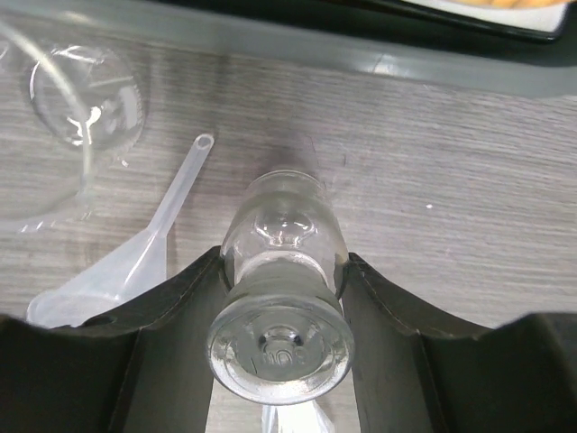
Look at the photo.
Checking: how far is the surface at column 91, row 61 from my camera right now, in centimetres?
15 centimetres

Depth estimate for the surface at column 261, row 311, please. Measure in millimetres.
89 millimetres

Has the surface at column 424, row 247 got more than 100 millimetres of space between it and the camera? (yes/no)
Yes

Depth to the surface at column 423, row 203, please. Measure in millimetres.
187 millimetres

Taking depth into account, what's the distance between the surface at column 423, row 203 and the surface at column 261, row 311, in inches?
5 inches

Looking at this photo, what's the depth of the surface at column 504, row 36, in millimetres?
119 millimetres

